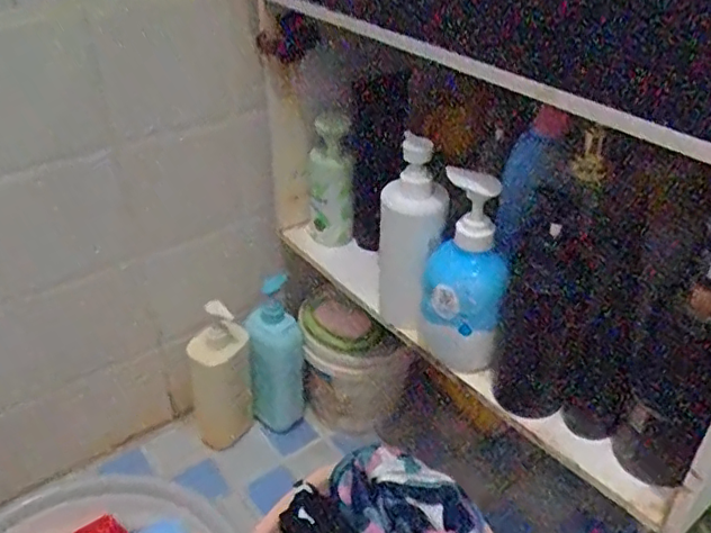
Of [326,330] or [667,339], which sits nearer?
[667,339]

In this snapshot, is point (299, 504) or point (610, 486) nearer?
point (610, 486)

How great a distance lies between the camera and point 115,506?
31.71 inches

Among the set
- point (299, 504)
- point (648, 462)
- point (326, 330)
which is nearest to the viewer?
point (648, 462)

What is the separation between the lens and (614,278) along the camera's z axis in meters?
0.584

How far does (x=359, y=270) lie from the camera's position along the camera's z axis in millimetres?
879

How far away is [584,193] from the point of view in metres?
0.576

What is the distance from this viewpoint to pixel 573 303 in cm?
59.8

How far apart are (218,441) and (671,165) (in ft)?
2.568

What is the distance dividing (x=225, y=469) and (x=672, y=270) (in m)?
0.766

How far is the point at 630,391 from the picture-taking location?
57.5 cm

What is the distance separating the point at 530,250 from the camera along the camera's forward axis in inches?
23.45

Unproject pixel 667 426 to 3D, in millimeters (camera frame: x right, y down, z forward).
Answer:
(271, 139, 552)

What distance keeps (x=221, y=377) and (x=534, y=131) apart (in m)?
0.617

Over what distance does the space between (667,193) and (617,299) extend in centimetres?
10.4

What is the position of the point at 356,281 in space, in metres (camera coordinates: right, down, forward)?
(0.001, 0.021, 0.883)

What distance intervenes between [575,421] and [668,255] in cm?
17.2

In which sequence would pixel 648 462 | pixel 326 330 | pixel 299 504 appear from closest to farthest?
pixel 648 462
pixel 299 504
pixel 326 330

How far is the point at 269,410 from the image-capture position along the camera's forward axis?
101.5 cm

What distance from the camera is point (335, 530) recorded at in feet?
2.341

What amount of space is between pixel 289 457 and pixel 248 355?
0.686 ft

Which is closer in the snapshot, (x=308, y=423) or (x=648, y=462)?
(x=648, y=462)

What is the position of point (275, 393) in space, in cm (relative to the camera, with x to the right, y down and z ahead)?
(-12.7, 19.9, 100.3)
